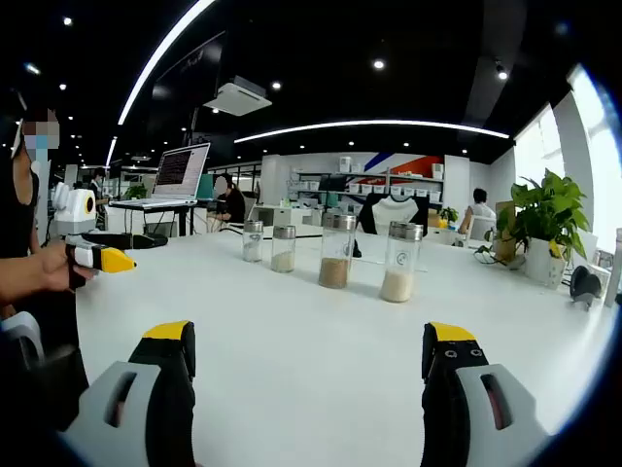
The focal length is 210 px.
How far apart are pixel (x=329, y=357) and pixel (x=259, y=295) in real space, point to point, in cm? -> 15.4 centimetres
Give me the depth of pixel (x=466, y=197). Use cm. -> 378.9 centimetres
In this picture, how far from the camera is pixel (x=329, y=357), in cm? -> 16.5 centimetres
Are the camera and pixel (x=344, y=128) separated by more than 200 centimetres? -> yep
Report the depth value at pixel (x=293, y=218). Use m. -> 3.649 metres
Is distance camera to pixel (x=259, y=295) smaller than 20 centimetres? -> nope
